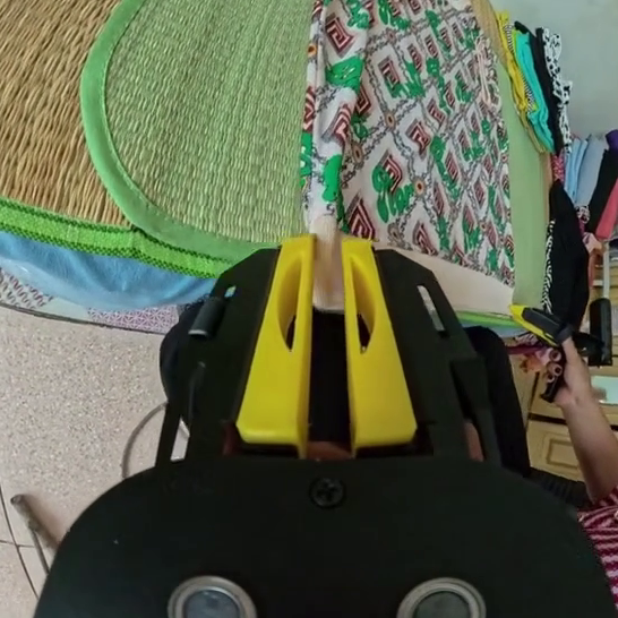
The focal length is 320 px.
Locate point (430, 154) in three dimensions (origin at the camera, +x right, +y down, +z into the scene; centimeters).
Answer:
(15.9, -19.7, 36.0)

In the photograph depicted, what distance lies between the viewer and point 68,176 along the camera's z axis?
0.137 meters

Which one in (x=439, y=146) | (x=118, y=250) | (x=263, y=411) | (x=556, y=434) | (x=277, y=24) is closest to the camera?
(x=263, y=411)

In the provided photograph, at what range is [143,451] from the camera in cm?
71.2

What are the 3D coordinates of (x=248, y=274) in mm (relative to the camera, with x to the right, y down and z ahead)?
(-20, -11, 102)

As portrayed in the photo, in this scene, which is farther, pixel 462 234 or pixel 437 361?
pixel 462 234

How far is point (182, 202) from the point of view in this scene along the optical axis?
18.1cm

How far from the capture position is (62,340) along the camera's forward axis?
23.34 inches

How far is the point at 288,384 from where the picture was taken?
0.248 ft

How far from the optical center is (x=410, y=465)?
5.5cm

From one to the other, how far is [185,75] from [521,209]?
0.859 metres

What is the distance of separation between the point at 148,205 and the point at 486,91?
720 mm

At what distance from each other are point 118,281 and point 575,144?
1.722 m

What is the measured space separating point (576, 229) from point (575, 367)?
87.0 cm

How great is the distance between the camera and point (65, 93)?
0.125 meters

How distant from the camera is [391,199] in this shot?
0.311 m

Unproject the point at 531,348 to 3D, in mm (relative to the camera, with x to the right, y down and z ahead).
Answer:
(934, 201, 1155)

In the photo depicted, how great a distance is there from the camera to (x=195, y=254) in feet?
0.623

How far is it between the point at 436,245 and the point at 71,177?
37.1cm

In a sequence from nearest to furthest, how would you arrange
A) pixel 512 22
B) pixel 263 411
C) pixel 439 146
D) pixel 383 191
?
pixel 263 411
pixel 383 191
pixel 439 146
pixel 512 22

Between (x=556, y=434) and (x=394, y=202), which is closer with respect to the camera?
(x=394, y=202)

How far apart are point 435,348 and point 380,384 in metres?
0.019

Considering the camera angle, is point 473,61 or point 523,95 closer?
point 473,61
